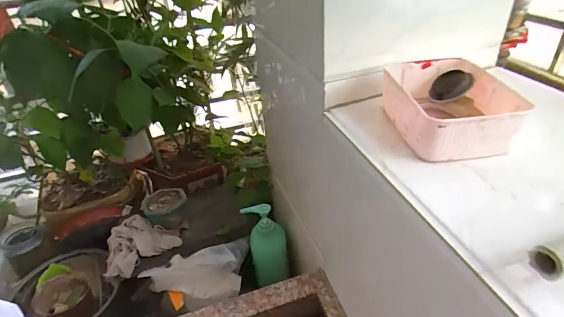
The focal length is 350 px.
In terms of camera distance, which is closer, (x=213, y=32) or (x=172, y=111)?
(x=172, y=111)

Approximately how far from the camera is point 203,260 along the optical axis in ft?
2.25

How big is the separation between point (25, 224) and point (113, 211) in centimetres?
23.4

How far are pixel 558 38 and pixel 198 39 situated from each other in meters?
0.84

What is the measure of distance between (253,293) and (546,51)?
0.83 m

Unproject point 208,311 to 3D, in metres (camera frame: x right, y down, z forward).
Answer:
(-0.113, 0.234, 0.541)

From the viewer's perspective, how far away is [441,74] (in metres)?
0.39

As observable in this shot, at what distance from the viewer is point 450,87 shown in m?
0.37

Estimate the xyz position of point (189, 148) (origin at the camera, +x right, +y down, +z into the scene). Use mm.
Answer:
(-266, -28, 1015)

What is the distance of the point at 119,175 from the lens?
88.1 centimetres

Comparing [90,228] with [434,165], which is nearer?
[434,165]

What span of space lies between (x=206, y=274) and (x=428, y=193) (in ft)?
1.64

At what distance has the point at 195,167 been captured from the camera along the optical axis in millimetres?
948

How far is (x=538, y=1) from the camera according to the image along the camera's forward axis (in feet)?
2.49

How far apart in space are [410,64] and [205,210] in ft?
1.91

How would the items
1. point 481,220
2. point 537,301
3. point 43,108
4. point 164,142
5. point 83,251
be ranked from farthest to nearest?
point 164,142 → point 83,251 → point 43,108 → point 481,220 → point 537,301

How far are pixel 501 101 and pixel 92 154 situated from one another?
2.716ft

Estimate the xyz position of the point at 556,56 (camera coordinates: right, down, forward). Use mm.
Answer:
(628, -235, 809)

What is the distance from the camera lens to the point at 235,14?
0.83 m

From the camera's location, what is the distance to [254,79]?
3.352ft

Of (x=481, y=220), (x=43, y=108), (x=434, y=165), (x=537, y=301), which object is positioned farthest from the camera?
(x=43, y=108)

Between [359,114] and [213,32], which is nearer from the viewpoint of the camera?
[359,114]

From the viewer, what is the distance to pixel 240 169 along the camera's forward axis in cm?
76.9
